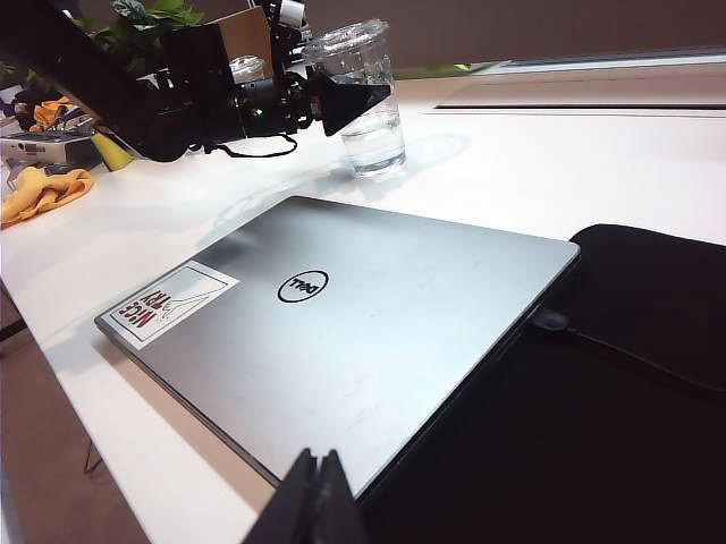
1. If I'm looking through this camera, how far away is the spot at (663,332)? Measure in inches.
10.9 inches
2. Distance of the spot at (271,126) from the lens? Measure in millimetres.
532 millimetres
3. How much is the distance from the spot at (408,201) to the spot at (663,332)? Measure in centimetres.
28.1 centimetres
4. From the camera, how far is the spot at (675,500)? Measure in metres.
0.206 metres
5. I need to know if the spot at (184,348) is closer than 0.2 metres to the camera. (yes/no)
No
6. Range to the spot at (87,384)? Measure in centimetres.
40.3 centimetres
